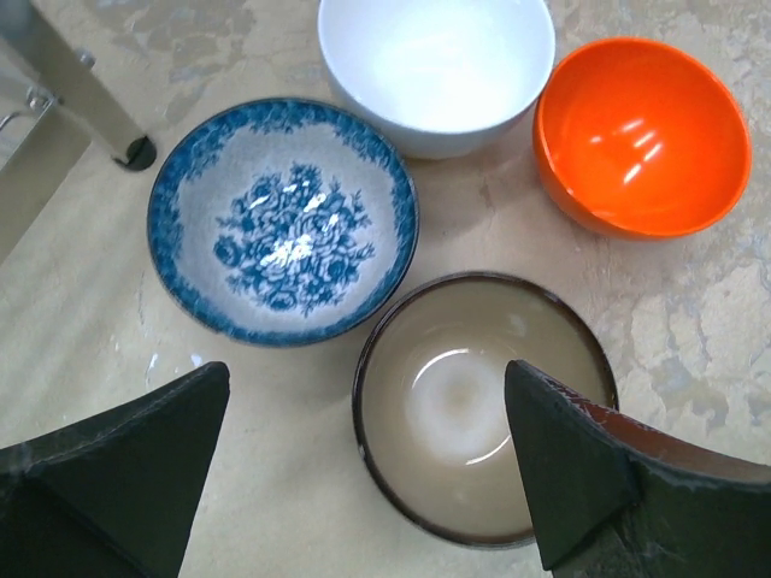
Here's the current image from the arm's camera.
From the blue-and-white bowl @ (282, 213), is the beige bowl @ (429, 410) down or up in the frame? down
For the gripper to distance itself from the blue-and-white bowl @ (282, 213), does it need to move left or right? right
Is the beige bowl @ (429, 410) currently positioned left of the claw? no
